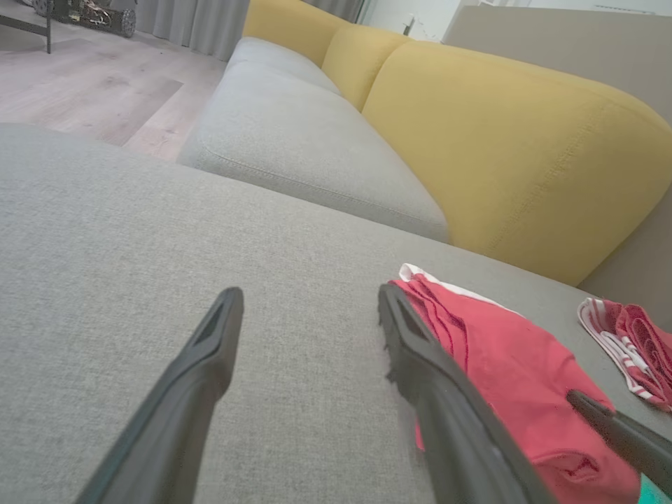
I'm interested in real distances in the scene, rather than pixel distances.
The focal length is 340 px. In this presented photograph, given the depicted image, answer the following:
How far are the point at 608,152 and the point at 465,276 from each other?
1.372ft

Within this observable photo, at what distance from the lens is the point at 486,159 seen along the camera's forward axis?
2.531 feet

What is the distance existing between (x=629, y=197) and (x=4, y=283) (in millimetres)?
911

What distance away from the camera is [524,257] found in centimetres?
73.4

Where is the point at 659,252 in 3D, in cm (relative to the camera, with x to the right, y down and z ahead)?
(65.3, 0.1, 71.8)

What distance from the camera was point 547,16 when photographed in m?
1.16

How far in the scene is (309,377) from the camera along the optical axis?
0.22m

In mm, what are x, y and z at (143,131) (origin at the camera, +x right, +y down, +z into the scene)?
(-765, -482, 1313)

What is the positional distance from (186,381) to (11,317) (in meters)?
0.18

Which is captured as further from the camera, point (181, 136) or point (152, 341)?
point (181, 136)

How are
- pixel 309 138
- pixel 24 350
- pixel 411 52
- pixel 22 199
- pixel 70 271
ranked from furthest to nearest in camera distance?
pixel 411 52, pixel 309 138, pixel 22 199, pixel 70 271, pixel 24 350

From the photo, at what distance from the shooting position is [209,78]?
96.29 inches

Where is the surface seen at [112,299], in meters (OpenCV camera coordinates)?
(-0.140, 0.030, 0.202)

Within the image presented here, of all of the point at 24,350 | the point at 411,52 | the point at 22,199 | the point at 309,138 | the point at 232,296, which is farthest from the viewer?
the point at 411,52

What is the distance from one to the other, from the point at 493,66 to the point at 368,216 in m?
0.55

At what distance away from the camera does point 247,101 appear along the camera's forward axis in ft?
2.66

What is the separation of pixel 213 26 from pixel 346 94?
2.16 metres

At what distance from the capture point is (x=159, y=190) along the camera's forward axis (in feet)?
1.08

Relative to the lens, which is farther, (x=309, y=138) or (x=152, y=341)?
(x=309, y=138)

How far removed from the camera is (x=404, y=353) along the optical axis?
8.4 centimetres

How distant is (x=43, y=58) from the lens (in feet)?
5.02

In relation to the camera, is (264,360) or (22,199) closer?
(264,360)

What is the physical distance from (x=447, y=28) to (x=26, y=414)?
208.6 cm
